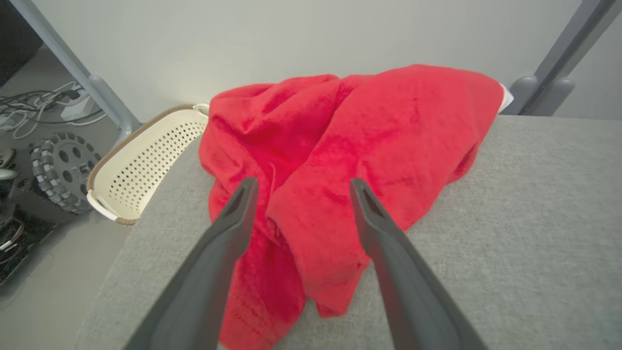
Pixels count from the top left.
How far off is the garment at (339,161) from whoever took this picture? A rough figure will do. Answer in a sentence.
The distance from the camera to the garment at (339,161) is 15 cm.
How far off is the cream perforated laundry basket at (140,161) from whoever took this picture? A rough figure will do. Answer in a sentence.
The distance from the camera to the cream perforated laundry basket at (140,161) is 61 cm.
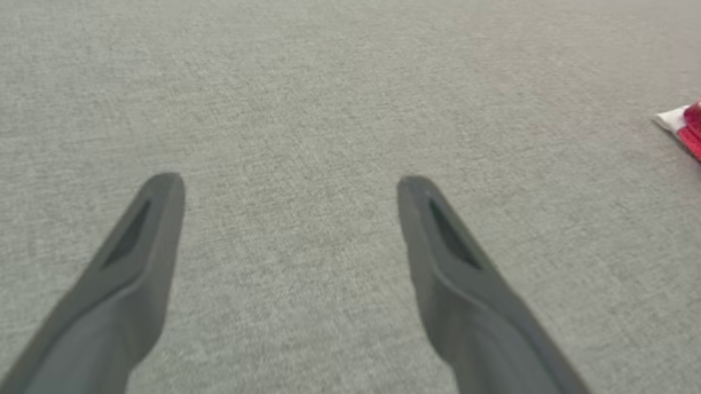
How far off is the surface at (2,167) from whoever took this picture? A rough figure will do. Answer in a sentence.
The distance from the camera to the surface at (2,167) is 17 cm.
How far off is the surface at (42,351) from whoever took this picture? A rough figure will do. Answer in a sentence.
The distance from the camera to the surface at (42,351) is 7 cm.
